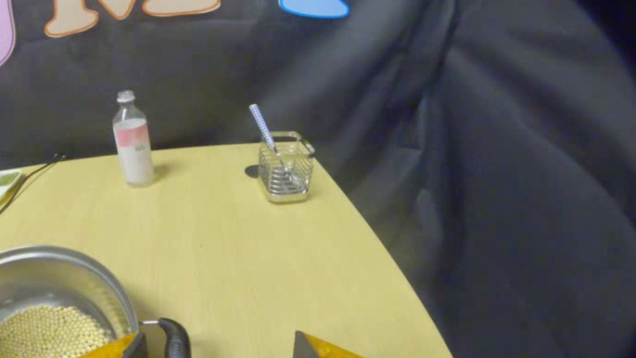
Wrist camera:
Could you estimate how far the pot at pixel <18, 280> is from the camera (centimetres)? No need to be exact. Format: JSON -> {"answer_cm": 18}
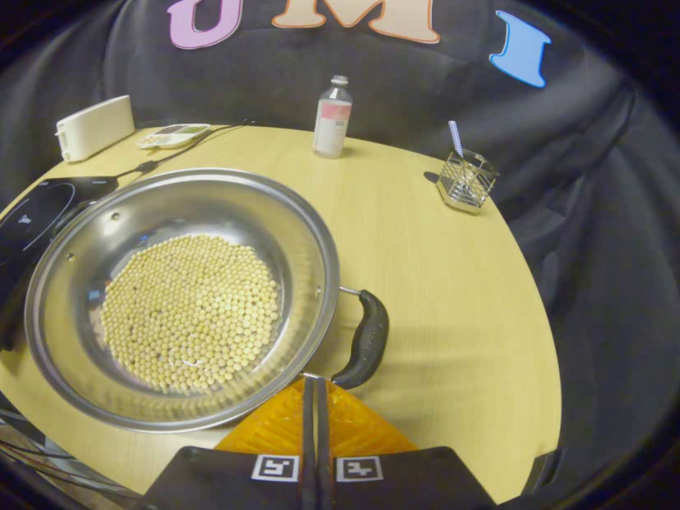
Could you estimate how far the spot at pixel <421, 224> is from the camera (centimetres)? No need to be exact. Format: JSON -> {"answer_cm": 37}
